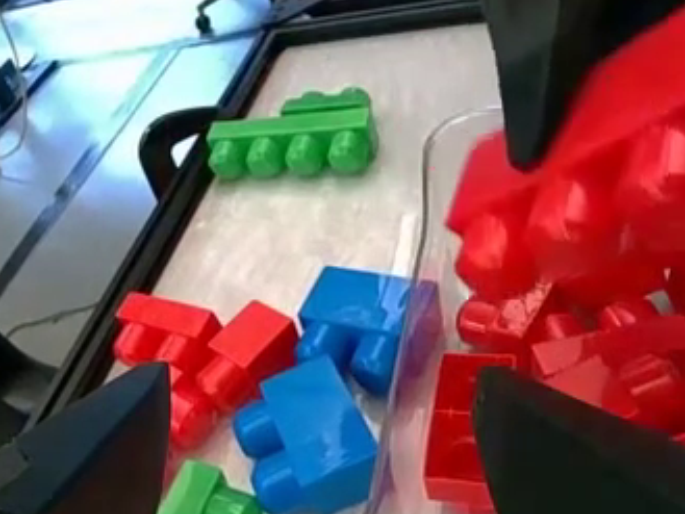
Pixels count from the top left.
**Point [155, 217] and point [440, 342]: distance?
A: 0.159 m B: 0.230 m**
B

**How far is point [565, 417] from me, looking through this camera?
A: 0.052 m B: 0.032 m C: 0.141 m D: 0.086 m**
D

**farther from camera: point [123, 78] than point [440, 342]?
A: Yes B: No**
A

